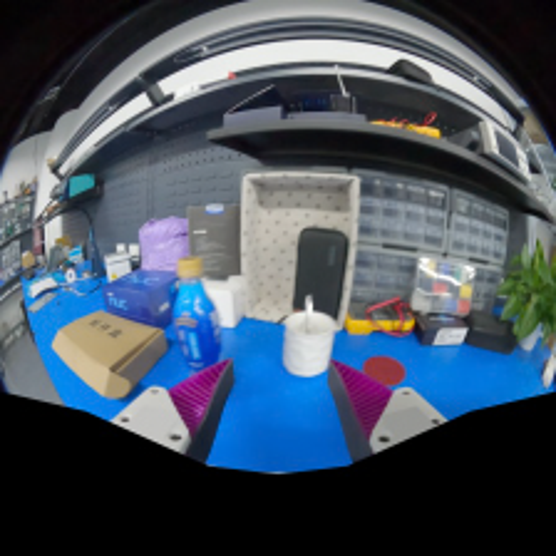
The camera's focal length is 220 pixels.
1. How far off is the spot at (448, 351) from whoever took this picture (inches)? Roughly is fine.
14 inches.
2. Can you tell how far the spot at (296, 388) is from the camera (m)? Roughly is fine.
Close to 0.32 metres.
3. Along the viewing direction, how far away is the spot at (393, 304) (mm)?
Roughly 511 millimetres from the viewpoint.
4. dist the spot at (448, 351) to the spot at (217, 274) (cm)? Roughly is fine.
My estimate is 63 centimetres.
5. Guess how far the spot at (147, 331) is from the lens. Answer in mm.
Close to 351 millimetres.
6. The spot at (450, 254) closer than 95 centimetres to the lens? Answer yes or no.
Yes
